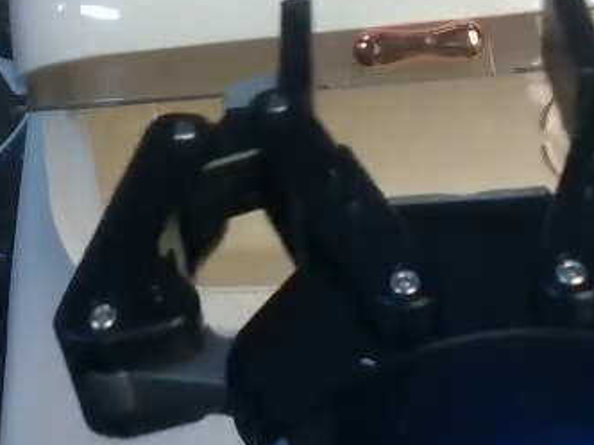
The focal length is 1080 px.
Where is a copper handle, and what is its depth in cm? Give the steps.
Position in the image: (419, 43)
Edges: (352, 49), (484, 37)
Span in the image = sqrt((484 - 352)^2 + (49 - 37)^2) = 133 px
Real span ≈ 4.5 cm
Depth = focal length * real span / span in the image = 1080 * 4.5 / 133 = 36.5 cm
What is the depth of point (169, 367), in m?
0.162
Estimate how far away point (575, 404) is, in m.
0.120
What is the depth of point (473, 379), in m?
0.125
